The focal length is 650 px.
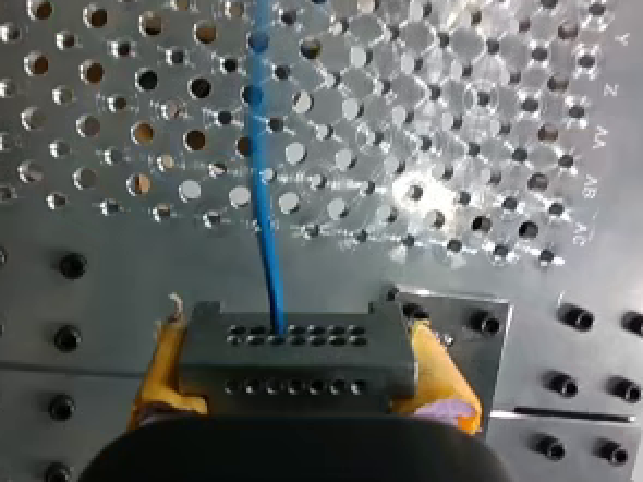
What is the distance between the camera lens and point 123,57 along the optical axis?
0.244 m

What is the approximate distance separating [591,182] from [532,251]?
0.121ft

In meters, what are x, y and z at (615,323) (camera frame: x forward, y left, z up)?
(0.292, -0.127, -0.036)

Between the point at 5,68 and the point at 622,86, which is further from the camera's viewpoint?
the point at 622,86

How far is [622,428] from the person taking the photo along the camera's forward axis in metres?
0.301

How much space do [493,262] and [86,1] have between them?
0.190m

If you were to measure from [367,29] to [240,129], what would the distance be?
0.202ft

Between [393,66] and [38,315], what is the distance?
171 mm

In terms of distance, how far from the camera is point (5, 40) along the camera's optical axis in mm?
237

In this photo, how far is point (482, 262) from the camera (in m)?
0.279

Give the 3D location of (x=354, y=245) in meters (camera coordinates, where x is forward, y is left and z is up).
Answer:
(0.269, -0.013, -0.002)

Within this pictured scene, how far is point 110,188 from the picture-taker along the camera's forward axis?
0.251 meters

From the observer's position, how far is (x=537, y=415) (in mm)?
296

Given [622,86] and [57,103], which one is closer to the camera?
[57,103]

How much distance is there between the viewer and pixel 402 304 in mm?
272

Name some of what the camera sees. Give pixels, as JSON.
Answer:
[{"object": "dark connector", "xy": [295, 345]}]

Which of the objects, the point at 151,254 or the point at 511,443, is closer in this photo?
the point at 151,254

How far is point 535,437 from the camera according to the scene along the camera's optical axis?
11.67 inches
